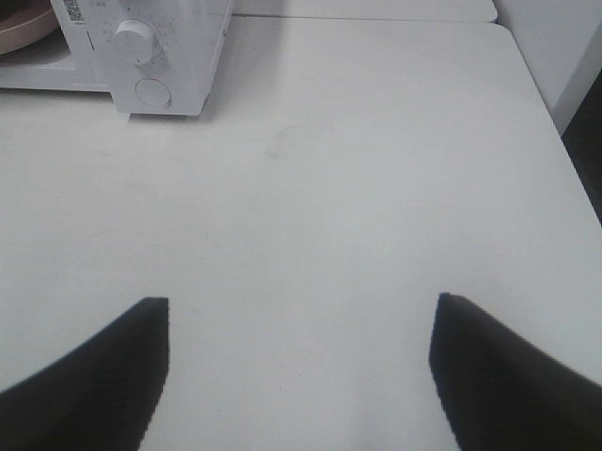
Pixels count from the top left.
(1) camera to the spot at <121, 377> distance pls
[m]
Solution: 0.090
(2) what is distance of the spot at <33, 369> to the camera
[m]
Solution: 0.354
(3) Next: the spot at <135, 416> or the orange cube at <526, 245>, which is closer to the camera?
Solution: not in view
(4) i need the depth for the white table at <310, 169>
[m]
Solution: 0.488
